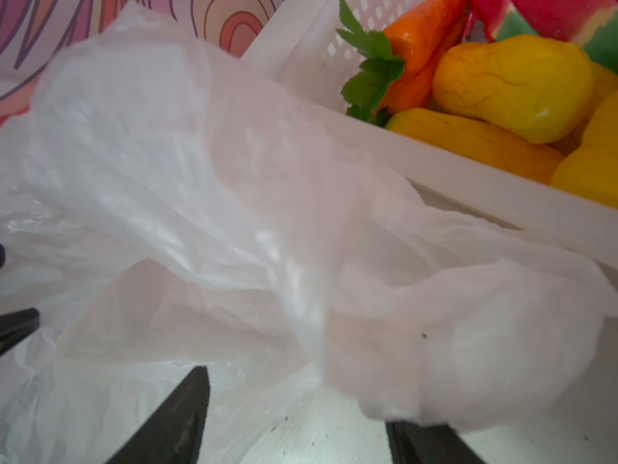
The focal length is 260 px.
Looking through the camera, the spot at pixel column 503, row 48 is about 15.5 centimetres away.
Weighing the spot at pixel column 571, row 12 against the spot at pixel column 380, row 411 for camera distance, the nearer is the spot at pixel column 380, row 411.
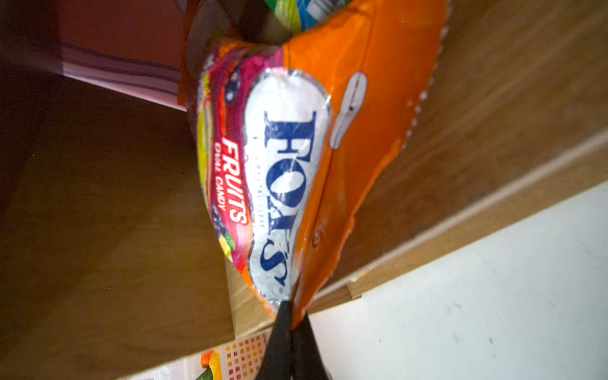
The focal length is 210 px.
Looking through the camera, the spot at pixel column 89, row 350 is about 12.3 centimetres away.
Weighing the spot at pixel column 82, row 239 against the spot at pixel column 265, row 116 for camera distance, the nearer is the spot at pixel column 265, row 116.
